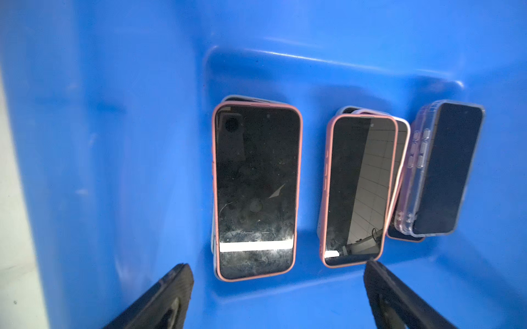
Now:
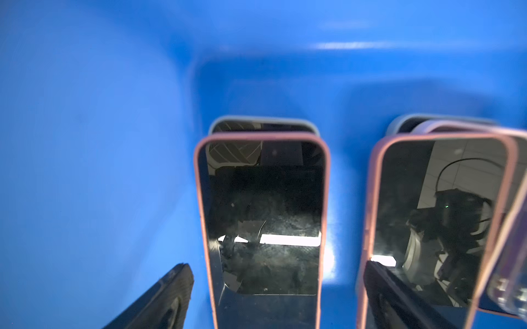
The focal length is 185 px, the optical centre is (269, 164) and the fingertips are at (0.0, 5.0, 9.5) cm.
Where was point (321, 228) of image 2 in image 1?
[297, 171]
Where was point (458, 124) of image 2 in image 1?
[372, 111]
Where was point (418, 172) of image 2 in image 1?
[353, 138]
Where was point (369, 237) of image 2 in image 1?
[327, 180]
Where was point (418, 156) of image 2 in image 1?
[352, 127]
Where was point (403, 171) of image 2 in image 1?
[345, 136]
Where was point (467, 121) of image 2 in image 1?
[378, 113]
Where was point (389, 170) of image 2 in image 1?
[337, 134]
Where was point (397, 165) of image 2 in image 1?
[342, 131]
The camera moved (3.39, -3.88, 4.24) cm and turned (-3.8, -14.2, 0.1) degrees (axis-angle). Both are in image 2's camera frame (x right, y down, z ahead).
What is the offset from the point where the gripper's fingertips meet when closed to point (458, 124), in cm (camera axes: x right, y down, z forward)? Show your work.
In image 1: (372, 111)
Lens distortion: small, but non-square pixels can throw off triangulation
Depth ≈ 10.9 cm
Right of the camera = (x − centre x) × depth ÷ focal length = (458 − 269) × 10.9 ÷ 185 = 11.1 cm
Down from the camera = (y − centre y) × depth ÷ focal length = (124 − 164) × 10.9 ÷ 185 = -2.4 cm
Offset = (right, down, depth) − fingertips = (11.1, -2.4, 10.9) − (0.0, 5.0, 9.5) = (11.1, -7.4, 1.4) cm
Would closing now pinch that exact spot? no
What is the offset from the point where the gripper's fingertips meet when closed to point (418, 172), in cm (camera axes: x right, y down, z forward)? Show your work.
In image 1: (353, 138)
Lens distortion: small
Without the rotation = (353, 138) rotated by (3.8, 14.2, -0.1) degrees = (418, 120)
Shift in y = 120 − 172 = -52 px
Pixels from centre = 120 − 164 = -44 px
Depth = (focal length × move down − pixels from centre × move ahead) ÷ shift = (185 × (-3.88) − (-44) × 4.24) ÷ (-52) = (-717.8 − (-186.56)) ÷ (-52) = -531.24 ÷ (-52) = 10.2 cm
Right of the camera = (x − centre x) × depth ÷ focal length = (418 − 269) × 10.2 ÷ 185 = 8.2 cm
Down from the camera = (y − centre y) × depth ÷ focal length = (172 − 164) × 10.2 ÷ 185 = 0.4 cm
Offset = (right, down, depth) − fingertips = (8.2, 0.4, 10.2) − (0.0, 5.0, 9.5) = (8.2, -4.6, 0.7) cm
Would closing now pinch that exact spot? no
